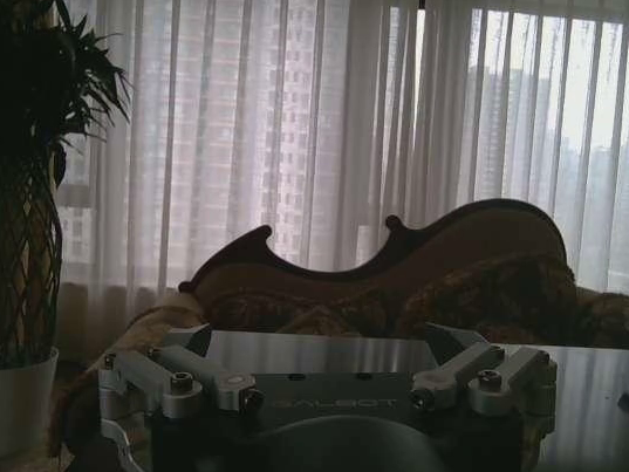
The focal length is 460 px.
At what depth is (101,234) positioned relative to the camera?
2445 mm

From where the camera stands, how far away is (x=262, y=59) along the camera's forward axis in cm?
244.9

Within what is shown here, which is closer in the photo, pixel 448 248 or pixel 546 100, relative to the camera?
pixel 448 248

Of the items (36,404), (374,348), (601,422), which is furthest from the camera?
(36,404)

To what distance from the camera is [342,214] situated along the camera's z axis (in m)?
2.56

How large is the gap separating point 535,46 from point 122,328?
2806 mm

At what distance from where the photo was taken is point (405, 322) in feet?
5.75

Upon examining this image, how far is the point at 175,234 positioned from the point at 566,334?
187.1 centimetres

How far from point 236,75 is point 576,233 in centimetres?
215.0

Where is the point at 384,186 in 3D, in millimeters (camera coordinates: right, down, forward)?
(389, -276, 2594)

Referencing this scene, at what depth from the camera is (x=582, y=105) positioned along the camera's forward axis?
106.50 inches

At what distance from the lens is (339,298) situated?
6.000 feet

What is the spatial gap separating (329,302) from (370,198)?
951mm

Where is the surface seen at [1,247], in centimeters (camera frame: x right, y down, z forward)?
(-119.7, 4.5, 170.7)

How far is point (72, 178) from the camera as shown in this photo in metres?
2.42

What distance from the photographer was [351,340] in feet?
2.37

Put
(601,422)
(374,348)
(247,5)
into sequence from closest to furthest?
(601,422)
(374,348)
(247,5)

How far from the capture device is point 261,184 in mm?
2500

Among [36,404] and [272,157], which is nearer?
[36,404]

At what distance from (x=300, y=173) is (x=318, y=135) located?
0.23 m

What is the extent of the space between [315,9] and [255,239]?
136.2 centimetres

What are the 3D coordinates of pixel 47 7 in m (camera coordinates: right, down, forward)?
(-0.933, -0.799, 1.548)

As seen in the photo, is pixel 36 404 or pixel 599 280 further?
pixel 599 280
